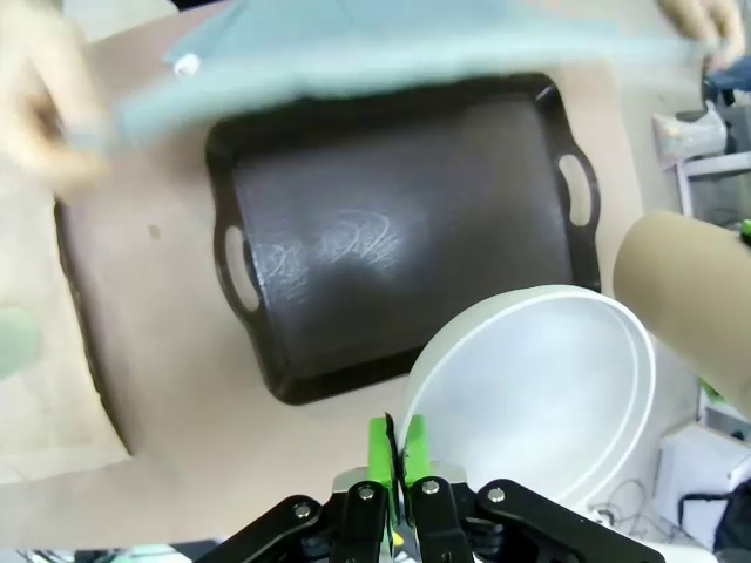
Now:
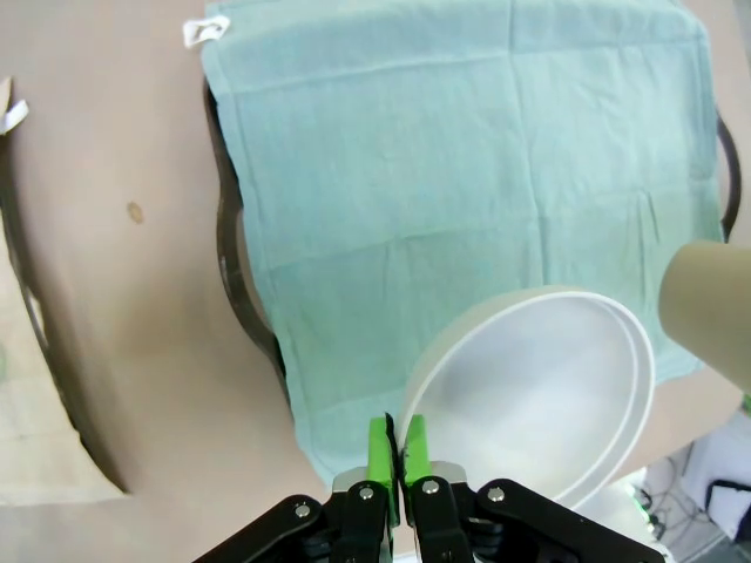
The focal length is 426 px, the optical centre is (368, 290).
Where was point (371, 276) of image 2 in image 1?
[312, 274]
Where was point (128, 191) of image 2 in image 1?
[148, 217]
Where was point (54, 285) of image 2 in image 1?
[91, 282]
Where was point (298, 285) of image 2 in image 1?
[264, 281]
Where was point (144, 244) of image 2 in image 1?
[160, 254]
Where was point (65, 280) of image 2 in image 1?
[99, 279]
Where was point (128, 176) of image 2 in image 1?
[150, 207]
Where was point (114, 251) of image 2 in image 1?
[138, 258]
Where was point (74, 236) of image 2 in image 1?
[109, 247]
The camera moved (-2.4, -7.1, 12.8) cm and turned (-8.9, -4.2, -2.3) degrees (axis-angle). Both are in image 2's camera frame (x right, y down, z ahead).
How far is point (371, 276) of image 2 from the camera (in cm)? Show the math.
In image 1: (312, 274)
Lens distortion: small
Without the rotation = (312, 274) rotated by (8.9, 4.2, 2.3) degrees = (345, 205)
Disparity in y = 205 - 276 = -71 px
Pixels from centre = 205 - 290 = -85 px
Depth = (focal length × move down - pixels from centre × move ahead) / disparity = (426 × (-7.1) - (-85) × 12.8) / (-71) = (-3024.6 - (-1088)) / (-71) = -1936.6 / (-71) = 27.3 cm
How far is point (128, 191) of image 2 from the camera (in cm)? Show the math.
In image 1: (148, 217)
Lens distortion: too large to triangulate
Depth by eye ≈ 24.1 cm
